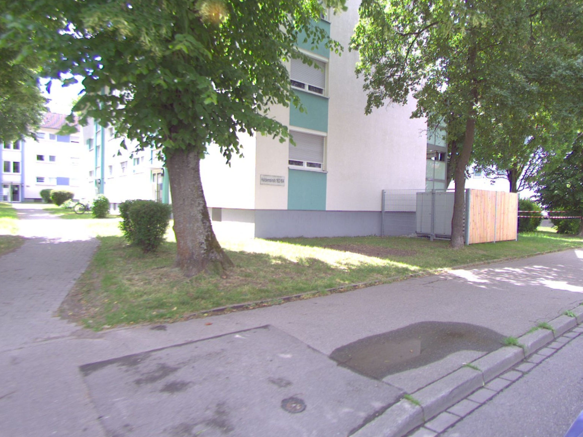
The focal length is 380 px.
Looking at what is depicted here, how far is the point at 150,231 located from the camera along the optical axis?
8.52 meters

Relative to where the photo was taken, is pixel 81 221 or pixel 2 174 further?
pixel 2 174

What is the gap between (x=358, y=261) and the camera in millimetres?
8675

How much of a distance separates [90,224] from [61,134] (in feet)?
35.2

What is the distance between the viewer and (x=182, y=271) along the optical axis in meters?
6.30

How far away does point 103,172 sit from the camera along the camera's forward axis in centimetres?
2868

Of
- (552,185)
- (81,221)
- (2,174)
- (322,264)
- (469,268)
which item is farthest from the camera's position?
(2,174)

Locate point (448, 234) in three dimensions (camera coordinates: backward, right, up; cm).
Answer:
(-1457, 616, -61)

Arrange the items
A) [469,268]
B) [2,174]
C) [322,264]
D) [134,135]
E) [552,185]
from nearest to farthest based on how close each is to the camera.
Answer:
[134,135] < [322,264] < [469,268] < [552,185] < [2,174]

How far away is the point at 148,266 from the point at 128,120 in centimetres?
271

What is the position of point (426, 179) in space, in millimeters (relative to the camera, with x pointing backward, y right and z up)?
(-17719, 6452, 1779)

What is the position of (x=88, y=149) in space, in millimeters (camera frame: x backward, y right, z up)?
(-33069, -17556, 5787)

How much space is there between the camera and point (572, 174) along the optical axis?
21709mm

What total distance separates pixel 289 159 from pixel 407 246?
15.9 ft

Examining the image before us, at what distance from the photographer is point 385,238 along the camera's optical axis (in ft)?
45.4

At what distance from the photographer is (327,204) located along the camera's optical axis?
13891 millimetres

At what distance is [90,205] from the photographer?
1847cm

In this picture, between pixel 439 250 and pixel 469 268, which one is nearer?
pixel 469 268

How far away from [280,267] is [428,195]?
9.99 metres

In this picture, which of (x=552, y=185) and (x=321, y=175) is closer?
(x=321, y=175)

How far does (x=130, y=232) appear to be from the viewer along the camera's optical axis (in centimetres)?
914

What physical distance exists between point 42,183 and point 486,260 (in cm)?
5189

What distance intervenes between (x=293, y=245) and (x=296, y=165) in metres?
3.69
